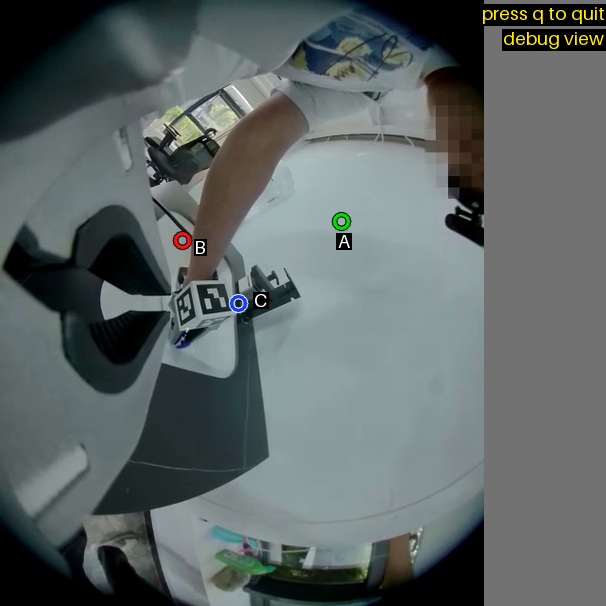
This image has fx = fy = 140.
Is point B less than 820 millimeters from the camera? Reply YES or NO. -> YES
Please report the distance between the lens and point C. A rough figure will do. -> Around 453 millimeters.
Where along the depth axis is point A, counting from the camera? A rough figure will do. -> Estimated at 481 millimeters.
